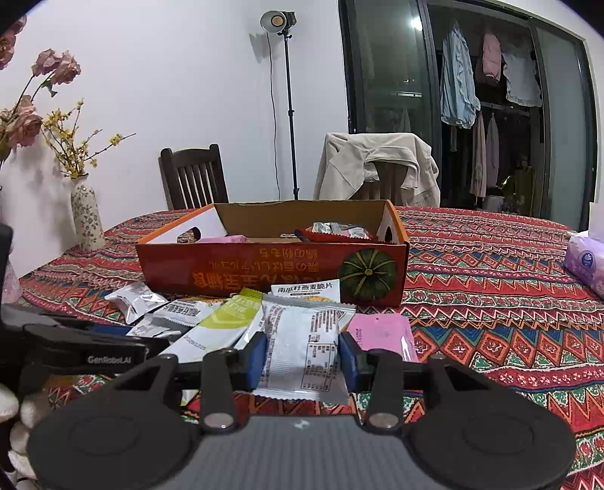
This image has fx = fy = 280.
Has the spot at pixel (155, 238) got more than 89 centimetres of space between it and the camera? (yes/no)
No
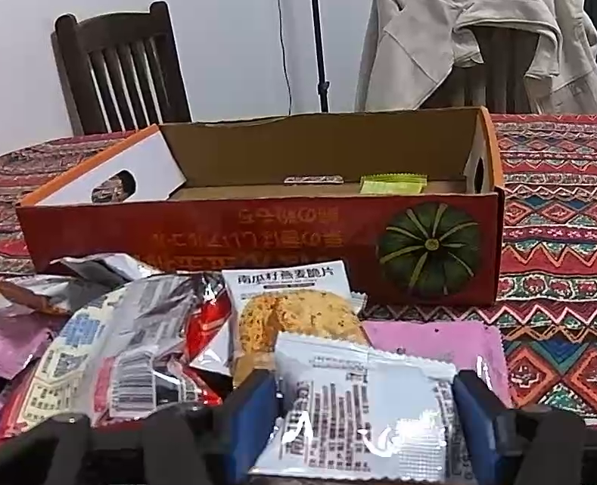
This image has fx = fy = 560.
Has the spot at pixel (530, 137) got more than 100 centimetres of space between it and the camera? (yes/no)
No
